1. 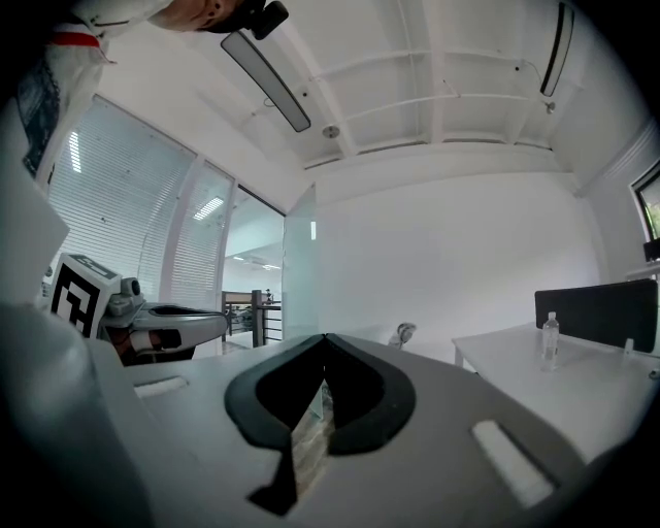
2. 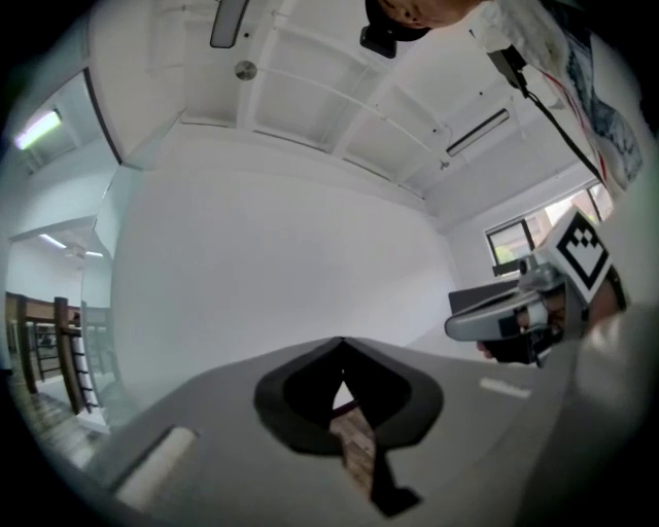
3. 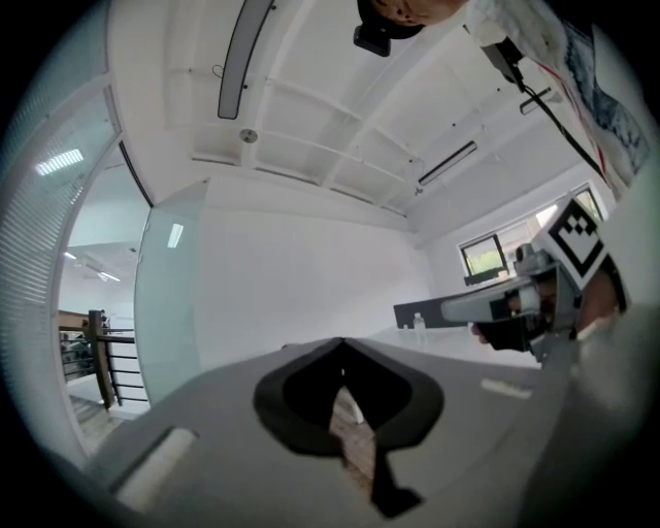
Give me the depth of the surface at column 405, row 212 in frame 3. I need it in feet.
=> about 13.0 ft
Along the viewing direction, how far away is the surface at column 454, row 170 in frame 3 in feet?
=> about 8.4 ft
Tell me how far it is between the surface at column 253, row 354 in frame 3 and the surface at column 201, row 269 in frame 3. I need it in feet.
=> about 3.3 ft
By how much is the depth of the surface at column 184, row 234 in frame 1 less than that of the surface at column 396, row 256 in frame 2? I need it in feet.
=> 3.3 ft
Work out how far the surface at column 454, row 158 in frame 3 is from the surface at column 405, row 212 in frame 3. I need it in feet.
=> about 7.3 ft
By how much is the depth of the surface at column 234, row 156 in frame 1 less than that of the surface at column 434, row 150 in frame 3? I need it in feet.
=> 3.1 ft
